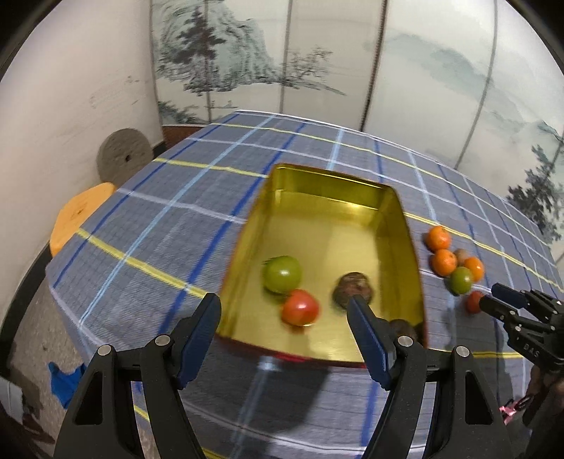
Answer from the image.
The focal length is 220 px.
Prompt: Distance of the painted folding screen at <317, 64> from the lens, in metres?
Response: 0.753 metres

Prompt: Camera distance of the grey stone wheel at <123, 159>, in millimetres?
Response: 1116 millimetres

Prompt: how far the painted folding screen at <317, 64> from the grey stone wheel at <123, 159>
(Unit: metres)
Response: 1.326 metres

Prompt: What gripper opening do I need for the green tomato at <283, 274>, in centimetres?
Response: 3.6 centimetres

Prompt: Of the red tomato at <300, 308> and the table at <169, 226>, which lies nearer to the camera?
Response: The red tomato

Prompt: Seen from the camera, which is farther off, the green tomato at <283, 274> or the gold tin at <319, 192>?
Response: The gold tin

